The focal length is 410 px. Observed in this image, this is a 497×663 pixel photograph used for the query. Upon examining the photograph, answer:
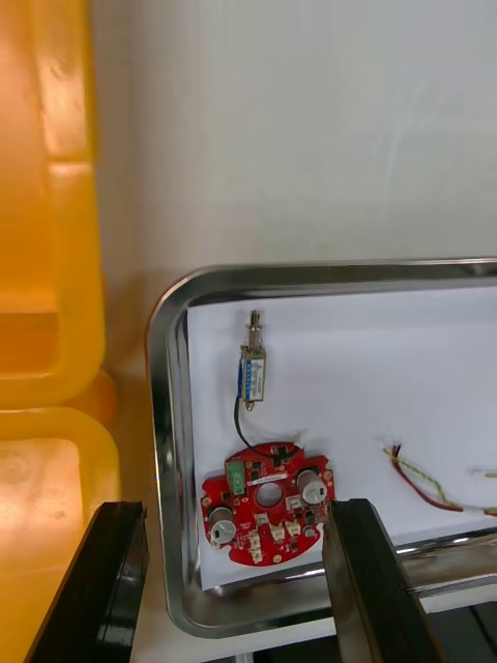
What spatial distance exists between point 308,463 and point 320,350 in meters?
0.08

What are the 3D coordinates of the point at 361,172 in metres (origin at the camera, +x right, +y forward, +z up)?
(0.069, 0.226, 0.083)

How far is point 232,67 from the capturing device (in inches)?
7.78

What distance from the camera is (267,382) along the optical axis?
0.25 meters

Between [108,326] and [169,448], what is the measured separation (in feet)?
0.24

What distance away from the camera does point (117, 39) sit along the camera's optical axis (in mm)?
185

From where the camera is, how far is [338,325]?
0.819 feet

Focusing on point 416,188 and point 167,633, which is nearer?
point 416,188

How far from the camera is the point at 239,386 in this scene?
240 mm

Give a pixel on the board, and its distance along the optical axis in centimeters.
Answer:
[263, 503], 27.3 centimeters

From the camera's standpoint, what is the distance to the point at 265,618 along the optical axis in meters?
0.28

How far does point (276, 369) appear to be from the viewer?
0.25 meters

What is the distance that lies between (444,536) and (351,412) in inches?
6.30

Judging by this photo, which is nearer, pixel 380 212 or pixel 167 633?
pixel 380 212

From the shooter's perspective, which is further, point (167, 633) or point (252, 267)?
point (167, 633)

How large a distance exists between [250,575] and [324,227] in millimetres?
250

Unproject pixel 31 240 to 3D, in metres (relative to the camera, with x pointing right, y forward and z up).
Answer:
(-0.104, 0.203, 0.040)

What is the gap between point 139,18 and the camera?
18.4cm
